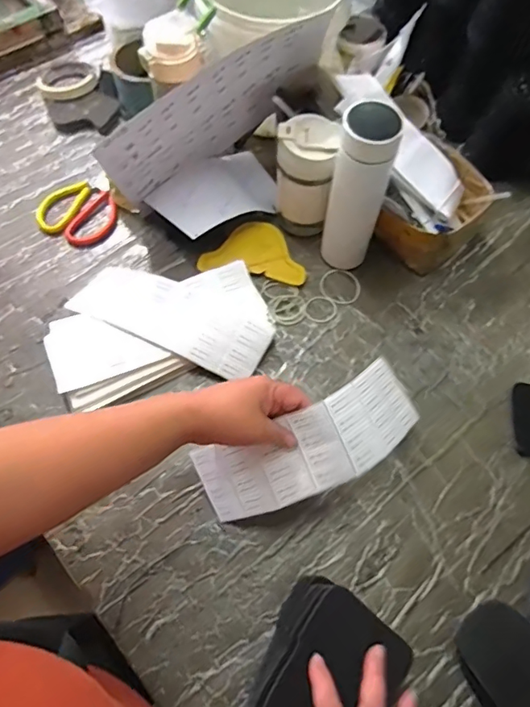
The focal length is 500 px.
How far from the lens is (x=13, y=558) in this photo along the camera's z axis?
1.217m

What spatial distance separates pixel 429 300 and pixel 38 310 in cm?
52.7

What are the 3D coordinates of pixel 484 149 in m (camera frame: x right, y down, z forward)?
(0.343, -0.318, 0.756)

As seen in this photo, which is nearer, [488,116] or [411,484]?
[411,484]

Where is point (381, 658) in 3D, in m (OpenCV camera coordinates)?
(0.099, 0.256, 0.421)

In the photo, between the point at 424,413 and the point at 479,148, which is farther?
the point at 479,148

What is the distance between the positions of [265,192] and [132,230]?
0.664ft

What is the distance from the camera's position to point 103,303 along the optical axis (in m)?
0.646

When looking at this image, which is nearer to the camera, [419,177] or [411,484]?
[411,484]

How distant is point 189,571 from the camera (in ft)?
1.749

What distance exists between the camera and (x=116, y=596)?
0.520 m

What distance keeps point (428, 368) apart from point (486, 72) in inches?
17.08

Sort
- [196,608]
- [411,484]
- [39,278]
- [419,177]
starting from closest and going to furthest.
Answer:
[196,608], [411,484], [419,177], [39,278]

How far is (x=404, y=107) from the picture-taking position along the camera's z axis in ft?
2.319

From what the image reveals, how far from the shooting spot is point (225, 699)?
0.482 m

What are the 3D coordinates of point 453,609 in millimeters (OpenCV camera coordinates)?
(197, 266, 514)

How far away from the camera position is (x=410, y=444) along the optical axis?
59.0cm

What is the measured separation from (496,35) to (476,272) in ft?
1.016

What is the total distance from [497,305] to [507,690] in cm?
44.6

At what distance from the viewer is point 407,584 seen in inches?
20.75

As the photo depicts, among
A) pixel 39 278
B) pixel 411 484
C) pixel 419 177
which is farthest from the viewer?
pixel 39 278

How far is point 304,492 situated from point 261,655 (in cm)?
16.4

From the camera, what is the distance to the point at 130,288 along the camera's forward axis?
65.6 centimetres
